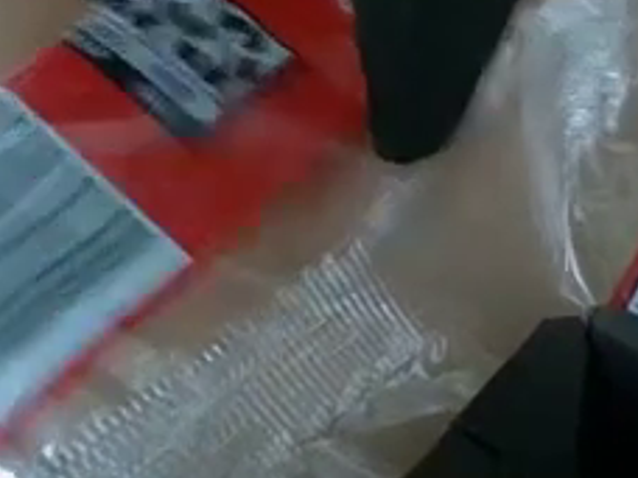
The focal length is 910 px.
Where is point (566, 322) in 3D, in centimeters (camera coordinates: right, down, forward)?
(2.7, 0.9, 9.7)

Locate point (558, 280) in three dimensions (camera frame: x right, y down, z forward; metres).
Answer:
(0.028, 0.005, 0.103)

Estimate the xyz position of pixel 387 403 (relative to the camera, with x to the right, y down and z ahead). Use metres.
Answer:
(0.008, 0.018, 0.099)

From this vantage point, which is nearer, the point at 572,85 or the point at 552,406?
the point at 552,406

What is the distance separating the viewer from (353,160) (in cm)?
10.8

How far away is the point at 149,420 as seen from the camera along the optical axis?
9.8 centimetres

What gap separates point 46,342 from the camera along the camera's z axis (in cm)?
9.9

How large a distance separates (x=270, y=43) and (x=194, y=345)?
1.48 inches

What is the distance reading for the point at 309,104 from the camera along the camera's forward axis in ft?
0.361

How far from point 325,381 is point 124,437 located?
0.021 meters

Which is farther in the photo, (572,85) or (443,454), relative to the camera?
(572,85)

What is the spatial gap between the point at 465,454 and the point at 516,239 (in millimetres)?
41

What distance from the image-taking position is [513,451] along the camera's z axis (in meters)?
0.068

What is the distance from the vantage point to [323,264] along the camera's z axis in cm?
10.4

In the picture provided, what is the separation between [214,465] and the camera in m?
0.097

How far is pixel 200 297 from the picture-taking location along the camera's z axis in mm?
102

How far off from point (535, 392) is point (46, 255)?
53 millimetres

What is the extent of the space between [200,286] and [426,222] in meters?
0.026

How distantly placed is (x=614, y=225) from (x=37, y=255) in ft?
0.207

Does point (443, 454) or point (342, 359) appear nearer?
point (443, 454)

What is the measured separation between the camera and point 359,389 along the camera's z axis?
0.099 m
